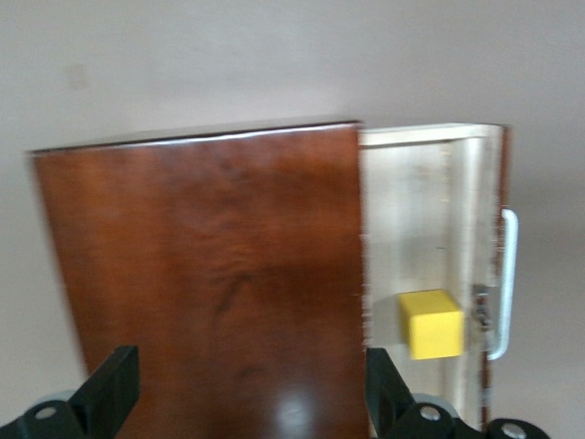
How far would the fingers have to move in a straight line to touch the block at (432, 320)? [cm] No need to be exact. 26 centimeters
